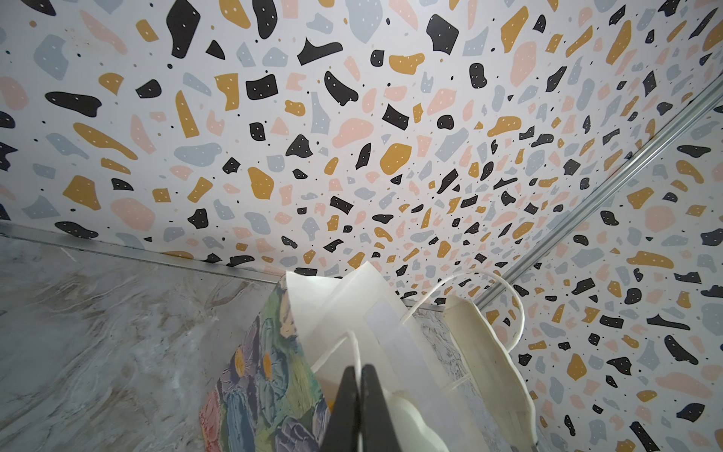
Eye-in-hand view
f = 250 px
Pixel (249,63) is 0.34 metres above the table.
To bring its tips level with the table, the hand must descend 0.33 metres.
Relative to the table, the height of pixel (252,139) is 0.25 metres.
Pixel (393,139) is 0.35 metres above the table.
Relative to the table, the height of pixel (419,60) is 0.47 metres.
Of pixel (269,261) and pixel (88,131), pixel (269,261) is lower.
